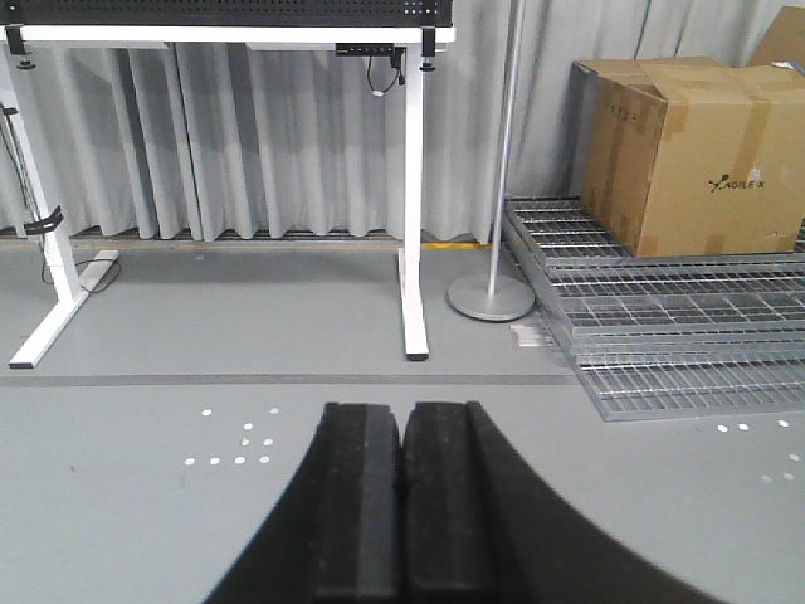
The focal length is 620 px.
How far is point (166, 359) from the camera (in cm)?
170.1
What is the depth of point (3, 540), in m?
1.185
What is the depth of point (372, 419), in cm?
11.4
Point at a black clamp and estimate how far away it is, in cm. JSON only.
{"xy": [45, 225], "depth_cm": 176.4}
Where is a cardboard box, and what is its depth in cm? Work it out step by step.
Location: (697, 160)
Opposite edges: (693, 67), (693, 254)
Size in pixels = 254 - 67 = 187 px
Physical size: about 52.7 cm
Distance from the camera = focal length * physical size / size in pixels = 620 * 52.7 / 187 = 174.7 cm
